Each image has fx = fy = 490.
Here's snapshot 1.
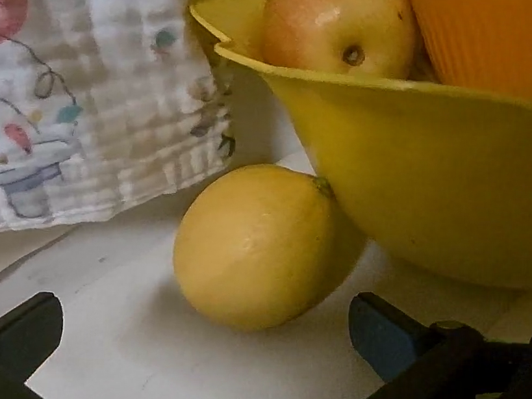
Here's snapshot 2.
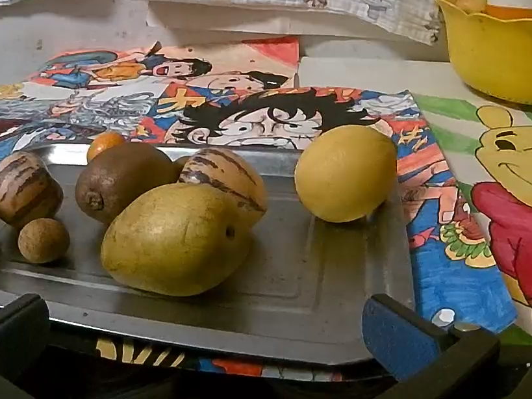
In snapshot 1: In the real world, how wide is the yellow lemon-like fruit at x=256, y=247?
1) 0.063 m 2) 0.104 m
1
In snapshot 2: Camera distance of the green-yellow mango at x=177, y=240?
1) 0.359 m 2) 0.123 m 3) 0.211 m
3
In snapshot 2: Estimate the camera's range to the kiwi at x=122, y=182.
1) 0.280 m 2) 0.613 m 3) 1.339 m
1
